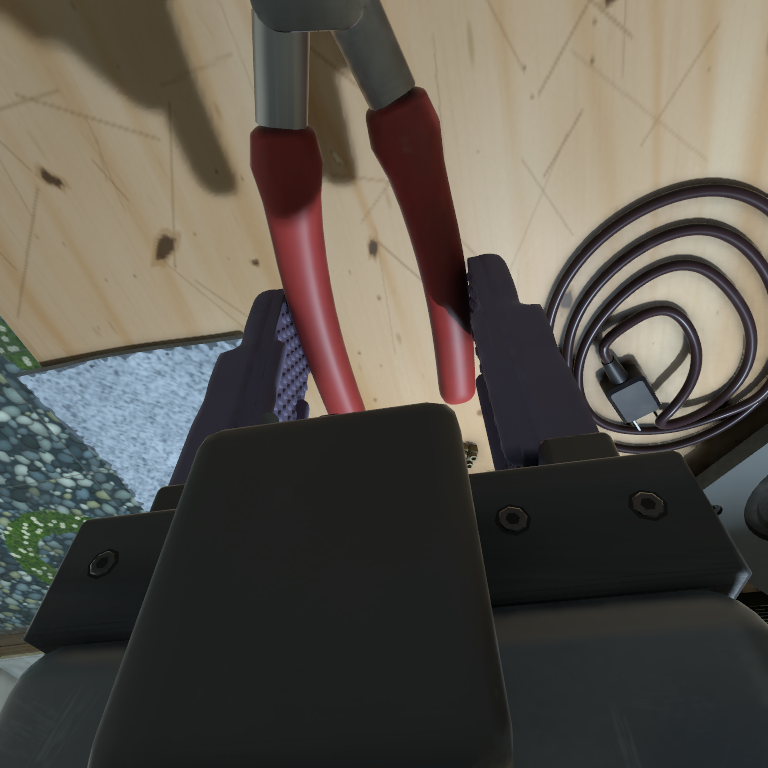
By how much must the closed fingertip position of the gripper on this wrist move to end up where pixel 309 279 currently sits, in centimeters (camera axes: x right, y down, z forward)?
(-2.0, -0.5, -2.2)

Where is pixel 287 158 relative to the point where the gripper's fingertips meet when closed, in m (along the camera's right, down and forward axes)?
(-0.022, -0.029, -0.043)

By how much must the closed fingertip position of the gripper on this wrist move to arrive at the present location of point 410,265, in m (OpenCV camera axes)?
(0.013, -0.035, 0.086)

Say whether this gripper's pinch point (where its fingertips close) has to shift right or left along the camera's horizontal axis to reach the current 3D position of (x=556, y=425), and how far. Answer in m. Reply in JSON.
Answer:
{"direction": "right", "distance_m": 0.032}

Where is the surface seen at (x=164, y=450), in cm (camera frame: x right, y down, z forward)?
(-13.9, 4.2, 31.3)

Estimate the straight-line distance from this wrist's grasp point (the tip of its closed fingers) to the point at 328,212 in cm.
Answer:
9.3

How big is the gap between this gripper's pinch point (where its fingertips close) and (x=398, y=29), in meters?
0.11

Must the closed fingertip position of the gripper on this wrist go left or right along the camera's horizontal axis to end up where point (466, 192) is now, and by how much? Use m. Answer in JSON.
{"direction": "right", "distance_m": 0.037}

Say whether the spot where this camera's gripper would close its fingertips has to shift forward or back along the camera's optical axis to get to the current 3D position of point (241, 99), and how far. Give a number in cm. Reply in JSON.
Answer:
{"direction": "forward", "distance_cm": 4.3}

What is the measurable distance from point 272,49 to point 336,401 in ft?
0.32

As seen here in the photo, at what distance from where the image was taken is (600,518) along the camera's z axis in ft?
0.21

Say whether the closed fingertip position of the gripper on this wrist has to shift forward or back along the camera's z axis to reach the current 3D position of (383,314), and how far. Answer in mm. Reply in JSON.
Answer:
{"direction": "forward", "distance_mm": 102}

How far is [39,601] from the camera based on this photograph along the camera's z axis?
1801mm

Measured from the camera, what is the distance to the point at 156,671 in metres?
0.04

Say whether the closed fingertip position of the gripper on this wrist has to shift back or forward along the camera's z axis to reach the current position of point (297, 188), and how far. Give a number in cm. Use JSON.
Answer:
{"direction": "back", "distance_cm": 3.8}

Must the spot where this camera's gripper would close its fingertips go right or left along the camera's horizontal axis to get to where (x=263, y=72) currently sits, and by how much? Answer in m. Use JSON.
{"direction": "left", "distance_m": 0.026}

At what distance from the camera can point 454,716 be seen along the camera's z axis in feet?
0.11

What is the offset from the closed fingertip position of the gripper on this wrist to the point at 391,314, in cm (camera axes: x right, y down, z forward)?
(0.4, -1.3, 10.2)
